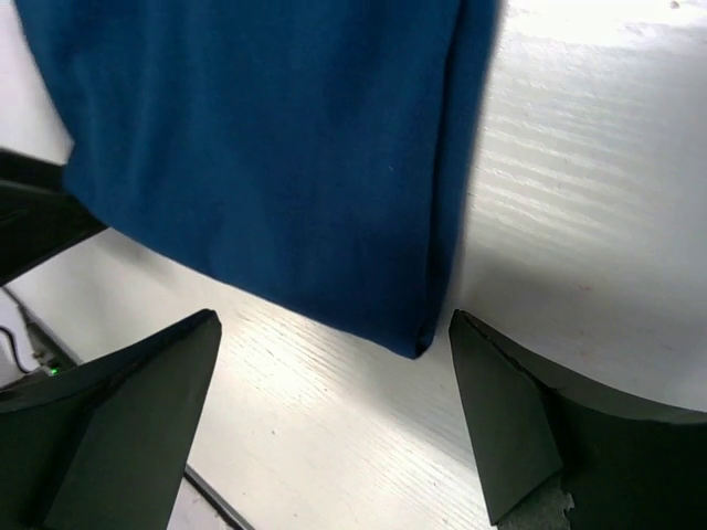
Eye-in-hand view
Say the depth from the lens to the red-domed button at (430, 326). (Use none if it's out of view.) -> none
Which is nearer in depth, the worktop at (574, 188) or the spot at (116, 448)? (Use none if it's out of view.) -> the spot at (116, 448)
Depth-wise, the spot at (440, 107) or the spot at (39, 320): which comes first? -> the spot at (440, 107)
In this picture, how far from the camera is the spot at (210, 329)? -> roughly 14.0 centimetres
